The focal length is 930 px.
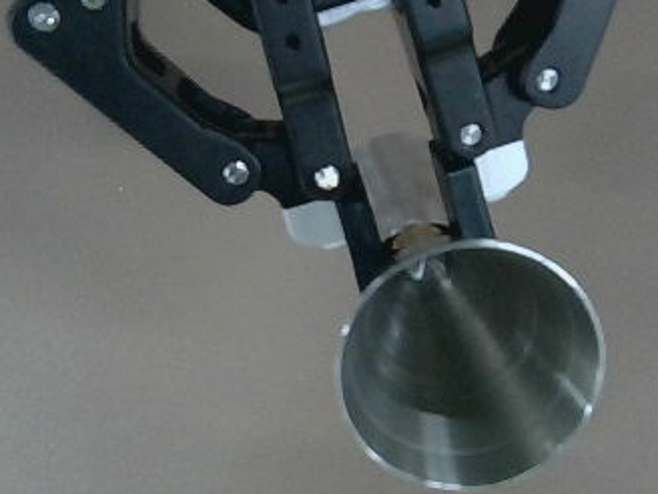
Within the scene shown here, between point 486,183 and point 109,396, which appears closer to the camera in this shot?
point 486,183

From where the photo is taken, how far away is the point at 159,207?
1.242 ft

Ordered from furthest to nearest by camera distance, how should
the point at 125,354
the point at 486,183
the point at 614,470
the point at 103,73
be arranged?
the point at 125,354, the point at 614,470, the point at 486,183, the point at 103,73

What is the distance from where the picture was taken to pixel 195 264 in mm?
376

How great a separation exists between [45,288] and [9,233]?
2.7 cm

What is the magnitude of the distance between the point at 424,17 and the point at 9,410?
0.28 meters

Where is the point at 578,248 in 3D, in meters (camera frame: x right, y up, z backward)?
(0.096, 0.000, -0.354)

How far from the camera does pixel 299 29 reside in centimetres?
18.5

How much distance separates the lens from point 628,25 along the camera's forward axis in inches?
13.83

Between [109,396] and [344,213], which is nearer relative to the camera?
[344,213]

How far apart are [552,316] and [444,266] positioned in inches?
1.67

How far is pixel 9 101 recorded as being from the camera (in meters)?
0.39

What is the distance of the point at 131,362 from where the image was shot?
38.0 cm

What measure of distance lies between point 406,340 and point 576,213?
17.6 centimetres

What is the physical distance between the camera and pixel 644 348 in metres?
0.35

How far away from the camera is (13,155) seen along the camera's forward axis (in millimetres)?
388

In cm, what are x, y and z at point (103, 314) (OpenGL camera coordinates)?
(-9.2, -2.8, -38.2)

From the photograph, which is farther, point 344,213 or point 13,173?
point 13,173

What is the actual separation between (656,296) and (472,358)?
18.0 centimetres

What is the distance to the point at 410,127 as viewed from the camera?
364 millimetres

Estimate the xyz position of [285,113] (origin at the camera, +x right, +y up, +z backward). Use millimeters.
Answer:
(-9, 28, -194)

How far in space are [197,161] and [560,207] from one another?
0.20 metres

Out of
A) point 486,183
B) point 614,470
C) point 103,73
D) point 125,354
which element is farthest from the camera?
point 125,354
